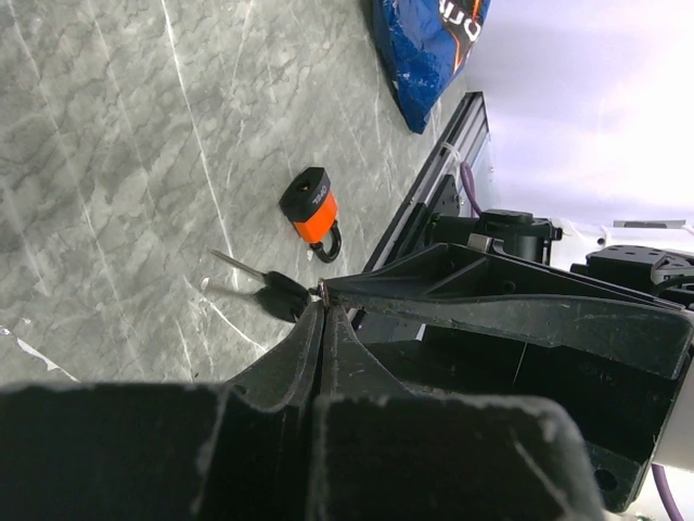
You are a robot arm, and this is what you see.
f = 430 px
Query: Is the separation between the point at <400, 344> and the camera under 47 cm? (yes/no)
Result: yes
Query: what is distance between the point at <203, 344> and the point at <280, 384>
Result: 21 cm
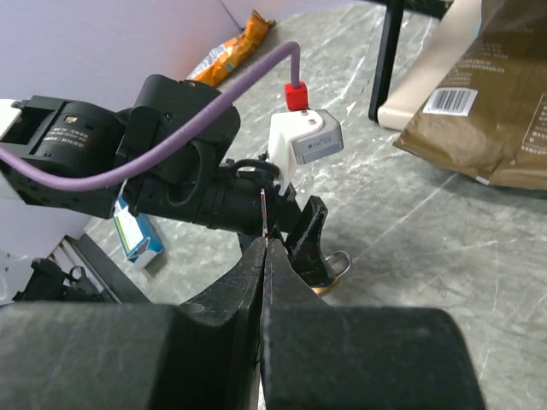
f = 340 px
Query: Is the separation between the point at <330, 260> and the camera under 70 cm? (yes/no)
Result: yes
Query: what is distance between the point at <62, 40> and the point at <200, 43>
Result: 33 cm
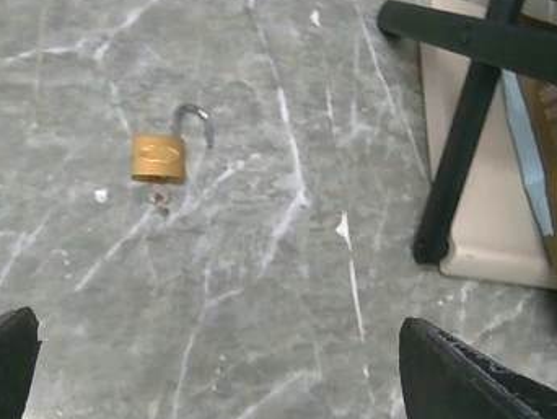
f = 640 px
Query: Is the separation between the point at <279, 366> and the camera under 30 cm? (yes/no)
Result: no
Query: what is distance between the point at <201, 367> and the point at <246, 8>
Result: 30 cm
